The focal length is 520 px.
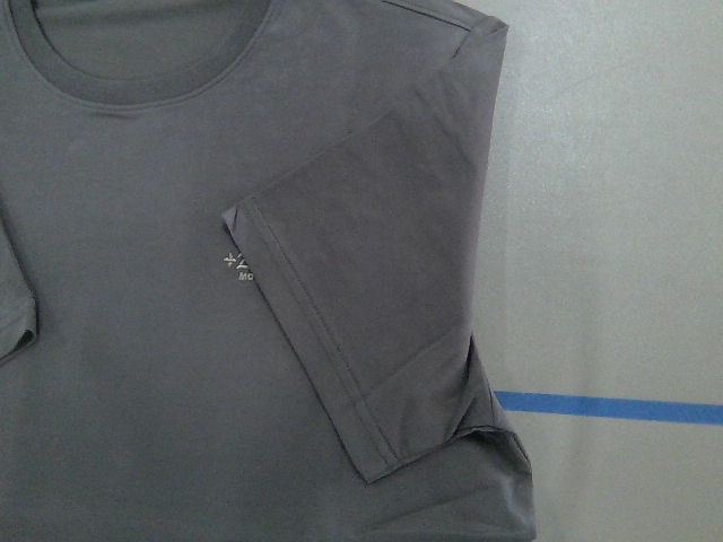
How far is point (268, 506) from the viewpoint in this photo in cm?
28.7

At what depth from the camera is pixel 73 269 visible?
1.065ft

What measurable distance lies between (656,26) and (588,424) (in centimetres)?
22.6

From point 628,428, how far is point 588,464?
28 millimetres

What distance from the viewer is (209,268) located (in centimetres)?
31.2

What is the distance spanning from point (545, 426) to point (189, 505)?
0.658 feet

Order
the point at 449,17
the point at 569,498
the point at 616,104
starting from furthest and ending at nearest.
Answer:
the point at 449,17
the point at 616,104
the point at 569,498

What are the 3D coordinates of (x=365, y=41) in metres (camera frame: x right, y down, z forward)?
(0.002, -0.139, 0.319)

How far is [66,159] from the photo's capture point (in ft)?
1.105

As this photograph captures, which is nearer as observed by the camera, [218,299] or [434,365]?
[434,365]

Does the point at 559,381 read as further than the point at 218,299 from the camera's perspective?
No

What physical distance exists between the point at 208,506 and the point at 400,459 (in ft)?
0.368

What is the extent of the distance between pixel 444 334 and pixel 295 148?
14.2 cm

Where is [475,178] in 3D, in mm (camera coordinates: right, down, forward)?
(64, -51, 297)

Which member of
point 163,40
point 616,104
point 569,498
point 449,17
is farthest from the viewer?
point 163,40

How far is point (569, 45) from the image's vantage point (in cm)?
30.1

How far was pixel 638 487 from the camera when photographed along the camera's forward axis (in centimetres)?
26.3

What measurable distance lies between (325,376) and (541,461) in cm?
12.2

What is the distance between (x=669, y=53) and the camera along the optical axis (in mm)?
292

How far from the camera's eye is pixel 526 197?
0.960 feet

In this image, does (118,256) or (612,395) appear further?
(118,256)

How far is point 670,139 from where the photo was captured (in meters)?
0.286

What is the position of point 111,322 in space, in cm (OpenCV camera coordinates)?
(-15.2, 3.2, 31.6)
